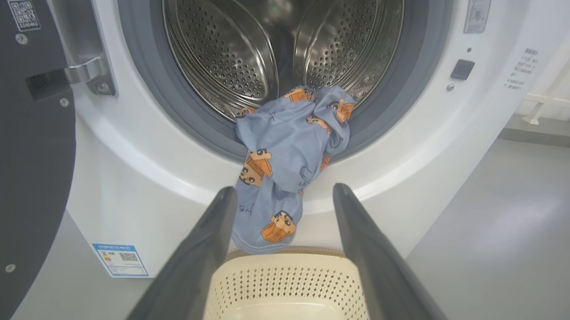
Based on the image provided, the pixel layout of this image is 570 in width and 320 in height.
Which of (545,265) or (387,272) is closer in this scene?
(387,272)

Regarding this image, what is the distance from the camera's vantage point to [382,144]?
0.34 meters

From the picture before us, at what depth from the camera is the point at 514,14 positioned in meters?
0.23

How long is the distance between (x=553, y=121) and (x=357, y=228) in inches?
83.36

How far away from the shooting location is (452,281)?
21.69 inches

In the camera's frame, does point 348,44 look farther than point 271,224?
Yes

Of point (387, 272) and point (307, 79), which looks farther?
point (307, 79)

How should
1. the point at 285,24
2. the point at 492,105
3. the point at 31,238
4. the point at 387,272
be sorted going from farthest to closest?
the point at 285,24
the point at 492,105
the point at 31,238
the point at 387,272

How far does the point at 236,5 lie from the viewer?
20.83 inches

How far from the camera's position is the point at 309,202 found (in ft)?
1.26

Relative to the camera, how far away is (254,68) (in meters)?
0.62

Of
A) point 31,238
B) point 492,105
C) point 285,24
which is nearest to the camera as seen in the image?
point 31,238

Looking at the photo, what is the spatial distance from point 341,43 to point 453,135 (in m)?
0.39

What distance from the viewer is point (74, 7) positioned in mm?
210

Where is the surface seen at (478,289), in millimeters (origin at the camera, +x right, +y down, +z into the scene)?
(459, 310, 537)

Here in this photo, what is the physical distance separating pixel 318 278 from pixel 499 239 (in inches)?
24.38

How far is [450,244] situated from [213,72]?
0.79 meters

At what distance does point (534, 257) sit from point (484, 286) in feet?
0.81

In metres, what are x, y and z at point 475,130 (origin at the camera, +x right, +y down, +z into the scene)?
(0.253, -0.040, 0.308)

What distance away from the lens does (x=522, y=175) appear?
3.267ft

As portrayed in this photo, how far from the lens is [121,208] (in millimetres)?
343

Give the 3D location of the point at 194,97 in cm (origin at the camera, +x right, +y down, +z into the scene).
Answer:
(-12.5, -8.6, 33.9)

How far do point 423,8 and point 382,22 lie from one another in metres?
0.36
